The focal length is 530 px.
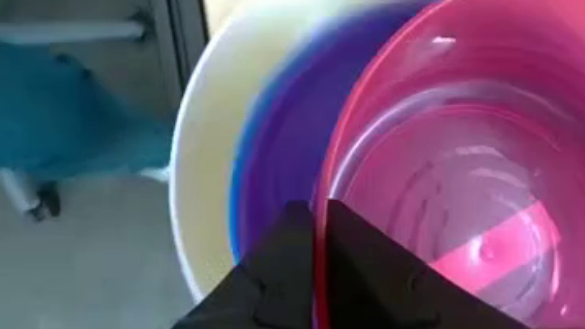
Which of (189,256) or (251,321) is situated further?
(189,256)

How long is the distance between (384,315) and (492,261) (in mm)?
90

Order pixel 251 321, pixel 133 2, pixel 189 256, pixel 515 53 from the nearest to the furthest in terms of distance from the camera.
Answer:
1. pixel 251 321
2. pixel 515 53
3. pixel 189 256
4. pixel 133 2

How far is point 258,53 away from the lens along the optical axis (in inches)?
6.29

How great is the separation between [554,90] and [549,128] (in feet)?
0.035

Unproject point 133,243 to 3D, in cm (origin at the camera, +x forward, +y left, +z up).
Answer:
(103.8, 31.0, -15.2)

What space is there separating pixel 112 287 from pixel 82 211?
0.159 m

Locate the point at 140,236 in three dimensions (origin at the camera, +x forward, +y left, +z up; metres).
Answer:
(1.037, 0.297, -0.139)

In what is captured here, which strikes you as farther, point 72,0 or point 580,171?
point 72,0

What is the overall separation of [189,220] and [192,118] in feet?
0.098

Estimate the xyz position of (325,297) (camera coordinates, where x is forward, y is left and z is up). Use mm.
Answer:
(92, -5, -22)

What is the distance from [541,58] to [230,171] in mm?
90

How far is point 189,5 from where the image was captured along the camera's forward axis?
22.0 cm

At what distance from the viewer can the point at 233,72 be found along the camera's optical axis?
15.8 cm

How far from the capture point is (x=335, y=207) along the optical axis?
10.2 centimetres

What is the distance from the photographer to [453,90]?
140 mm

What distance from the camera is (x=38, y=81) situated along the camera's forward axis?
25.59 inches

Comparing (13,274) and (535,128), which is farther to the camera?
(13,274)

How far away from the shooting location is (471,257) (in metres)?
0.144

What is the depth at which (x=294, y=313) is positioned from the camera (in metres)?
0.064

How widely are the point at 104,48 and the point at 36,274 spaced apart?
471 mm

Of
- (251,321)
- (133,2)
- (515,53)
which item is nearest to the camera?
(251,321)

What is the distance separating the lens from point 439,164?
142 mm
